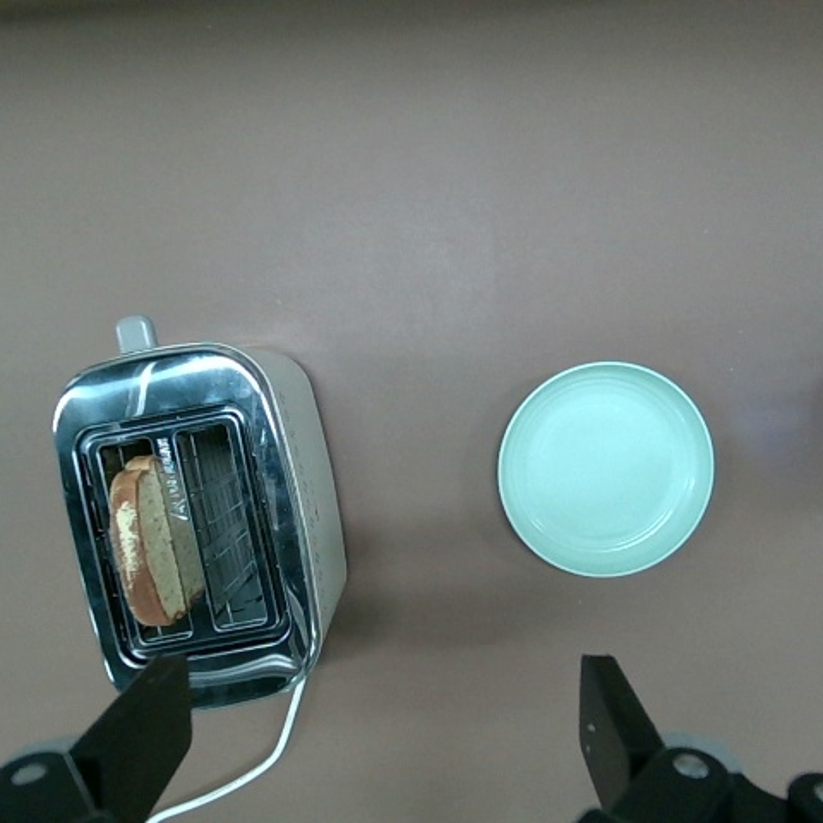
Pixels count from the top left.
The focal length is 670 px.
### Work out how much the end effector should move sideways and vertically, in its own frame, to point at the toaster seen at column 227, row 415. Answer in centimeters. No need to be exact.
left 12 / up 4

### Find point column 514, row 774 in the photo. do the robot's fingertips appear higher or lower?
higher

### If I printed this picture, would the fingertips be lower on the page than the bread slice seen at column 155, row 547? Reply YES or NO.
YES

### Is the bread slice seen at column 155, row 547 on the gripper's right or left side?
left

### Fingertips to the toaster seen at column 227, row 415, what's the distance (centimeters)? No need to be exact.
31

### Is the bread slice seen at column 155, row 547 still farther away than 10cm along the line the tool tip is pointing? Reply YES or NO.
YES

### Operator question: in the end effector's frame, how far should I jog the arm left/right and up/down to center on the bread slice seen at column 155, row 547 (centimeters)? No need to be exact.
left 16 / down 4

